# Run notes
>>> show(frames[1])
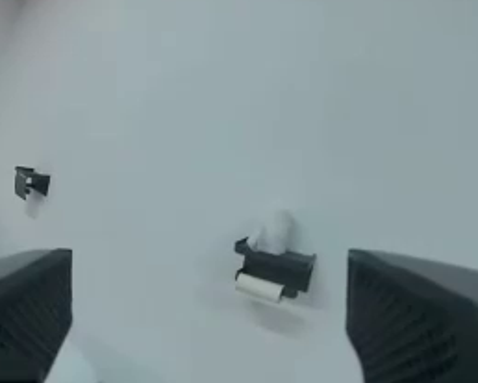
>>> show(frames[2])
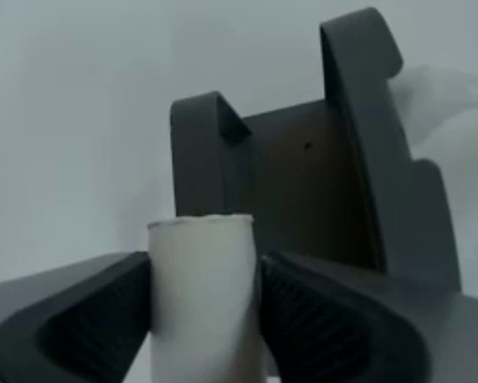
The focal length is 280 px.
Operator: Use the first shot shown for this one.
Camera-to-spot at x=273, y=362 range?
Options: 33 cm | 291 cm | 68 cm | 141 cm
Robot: 68 cm
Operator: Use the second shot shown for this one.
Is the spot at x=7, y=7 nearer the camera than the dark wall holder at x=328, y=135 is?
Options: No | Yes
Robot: No
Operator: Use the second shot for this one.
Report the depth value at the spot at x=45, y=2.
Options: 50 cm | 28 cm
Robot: 28 cm
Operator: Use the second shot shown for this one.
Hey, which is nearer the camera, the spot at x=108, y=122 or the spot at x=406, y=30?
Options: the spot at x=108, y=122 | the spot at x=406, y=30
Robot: the spot at x=406, y=30
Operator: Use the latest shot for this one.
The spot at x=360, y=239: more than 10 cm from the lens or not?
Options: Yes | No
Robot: Yes
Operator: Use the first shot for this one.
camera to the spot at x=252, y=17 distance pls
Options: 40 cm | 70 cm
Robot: 70 cm
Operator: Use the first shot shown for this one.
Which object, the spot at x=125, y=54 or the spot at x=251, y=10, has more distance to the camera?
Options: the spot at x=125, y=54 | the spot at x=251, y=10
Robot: the spot at x=125, y=54
